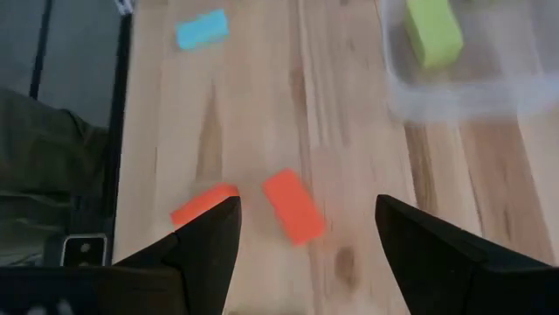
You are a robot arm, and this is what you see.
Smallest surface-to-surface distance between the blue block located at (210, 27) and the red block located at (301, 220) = 19cm
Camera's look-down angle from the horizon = 69°
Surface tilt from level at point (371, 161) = 0°
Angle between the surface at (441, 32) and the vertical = 87°
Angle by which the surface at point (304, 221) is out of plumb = 85°
